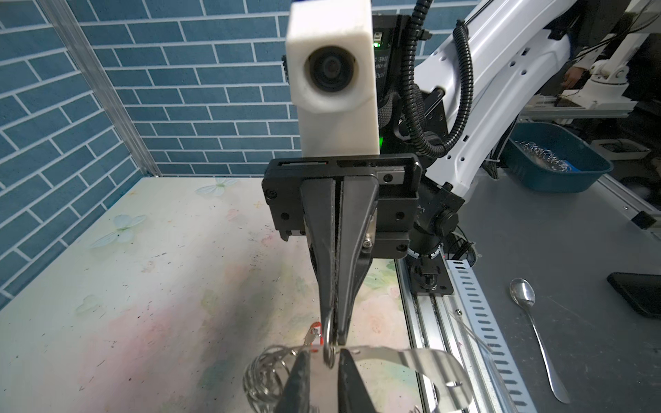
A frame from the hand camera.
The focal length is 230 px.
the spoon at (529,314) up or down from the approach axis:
down
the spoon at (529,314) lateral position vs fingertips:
12.9 inches right
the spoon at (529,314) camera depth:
14.4 inches
